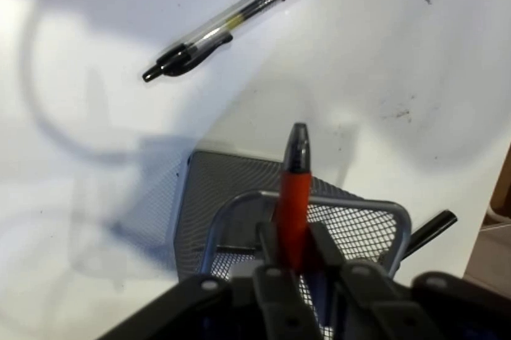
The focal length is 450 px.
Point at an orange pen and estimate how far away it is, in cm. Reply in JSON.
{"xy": [293, 203], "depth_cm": 15.5}
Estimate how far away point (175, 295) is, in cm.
11.7
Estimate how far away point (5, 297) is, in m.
0.293
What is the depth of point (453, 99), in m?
0.312
